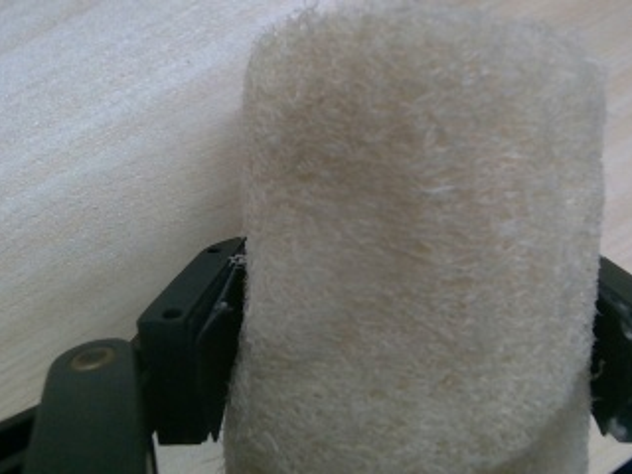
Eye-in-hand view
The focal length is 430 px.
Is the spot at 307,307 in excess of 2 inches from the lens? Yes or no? yes
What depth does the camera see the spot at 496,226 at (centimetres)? Depth: 6.1 centimetres.
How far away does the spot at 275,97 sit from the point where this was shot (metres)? Roughly 0.064 metres.
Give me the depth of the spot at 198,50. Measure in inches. 4.0 inches, roughly.
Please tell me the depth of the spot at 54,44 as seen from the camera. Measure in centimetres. I'd say 9.6 centimetres.
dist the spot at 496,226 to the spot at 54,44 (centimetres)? Roughly 9.8 centimetres.
